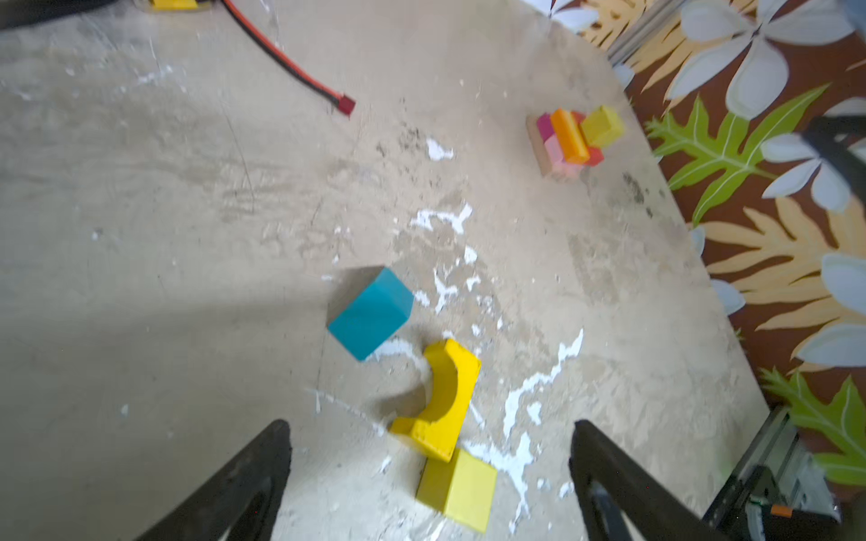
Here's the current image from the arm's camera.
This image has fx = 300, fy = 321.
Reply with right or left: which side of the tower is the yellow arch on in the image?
Left

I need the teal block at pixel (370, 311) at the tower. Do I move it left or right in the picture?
Right

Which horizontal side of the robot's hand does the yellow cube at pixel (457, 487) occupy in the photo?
Right

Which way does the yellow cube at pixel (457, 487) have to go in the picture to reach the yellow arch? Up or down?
Up

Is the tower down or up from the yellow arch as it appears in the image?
Up

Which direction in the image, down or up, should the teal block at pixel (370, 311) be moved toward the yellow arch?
Down

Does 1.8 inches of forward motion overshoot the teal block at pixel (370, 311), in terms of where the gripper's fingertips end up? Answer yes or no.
No

